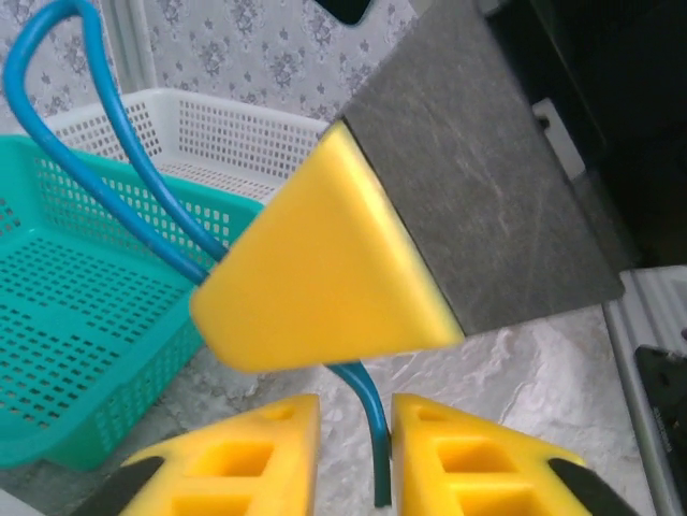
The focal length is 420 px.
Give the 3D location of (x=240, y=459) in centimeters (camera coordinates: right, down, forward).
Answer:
(-1.8, 3.4, 7.2)

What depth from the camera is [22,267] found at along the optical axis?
448 mm

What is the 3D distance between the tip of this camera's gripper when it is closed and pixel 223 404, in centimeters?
29.1

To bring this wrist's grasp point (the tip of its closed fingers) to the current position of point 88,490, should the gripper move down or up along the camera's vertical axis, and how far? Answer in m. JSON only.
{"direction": "down", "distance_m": 0.125}

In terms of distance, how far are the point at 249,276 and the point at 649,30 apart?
0.228 feet

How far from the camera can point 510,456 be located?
6.4 cm

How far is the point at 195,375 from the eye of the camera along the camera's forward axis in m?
0.370

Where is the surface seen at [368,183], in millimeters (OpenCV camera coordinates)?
(3, -10, 55)

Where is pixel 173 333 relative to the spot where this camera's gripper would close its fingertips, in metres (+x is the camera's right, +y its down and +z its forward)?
(-0.114, 0.013, 0.177)

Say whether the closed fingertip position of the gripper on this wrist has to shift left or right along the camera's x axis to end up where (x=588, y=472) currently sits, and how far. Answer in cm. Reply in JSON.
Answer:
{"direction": "right", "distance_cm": 3.4}

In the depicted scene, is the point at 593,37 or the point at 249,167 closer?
the point at 593,37

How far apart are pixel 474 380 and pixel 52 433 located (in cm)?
32.5

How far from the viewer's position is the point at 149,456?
6.5 centimetres

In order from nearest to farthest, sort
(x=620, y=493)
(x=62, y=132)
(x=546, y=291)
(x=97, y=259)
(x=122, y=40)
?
(x=546, y=291), (x=620, y=493), (x=97, y=259), (x=62, y=132), (x=122, y=40)

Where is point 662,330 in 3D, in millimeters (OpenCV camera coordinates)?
(351, 80, 465)

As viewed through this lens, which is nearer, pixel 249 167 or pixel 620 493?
pixel 620 493

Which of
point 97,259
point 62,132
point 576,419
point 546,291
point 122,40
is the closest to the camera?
point 546,291

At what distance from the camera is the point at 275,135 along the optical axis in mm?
621

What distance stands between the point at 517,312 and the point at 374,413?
0.039 m

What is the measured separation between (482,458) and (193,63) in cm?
70.9

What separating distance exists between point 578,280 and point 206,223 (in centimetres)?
38.9

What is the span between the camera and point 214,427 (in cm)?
7.4

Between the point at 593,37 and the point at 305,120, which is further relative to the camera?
the point at 305,120

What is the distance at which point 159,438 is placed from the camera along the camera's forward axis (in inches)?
12.69

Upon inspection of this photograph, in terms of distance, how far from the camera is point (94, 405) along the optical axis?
0.227 m

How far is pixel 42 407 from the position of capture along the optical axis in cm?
33.2

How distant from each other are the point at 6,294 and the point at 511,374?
19.80 inches
